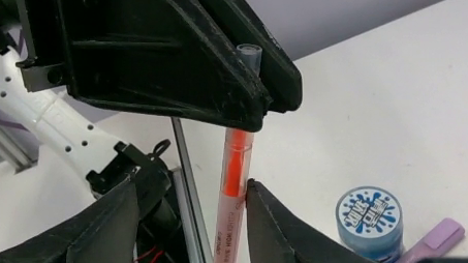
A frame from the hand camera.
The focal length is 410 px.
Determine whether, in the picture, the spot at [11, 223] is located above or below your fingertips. below
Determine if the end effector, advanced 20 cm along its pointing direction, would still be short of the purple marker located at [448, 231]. nope
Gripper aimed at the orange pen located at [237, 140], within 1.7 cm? nope
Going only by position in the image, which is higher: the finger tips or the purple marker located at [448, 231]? the finger tips
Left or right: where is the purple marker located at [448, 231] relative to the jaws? right
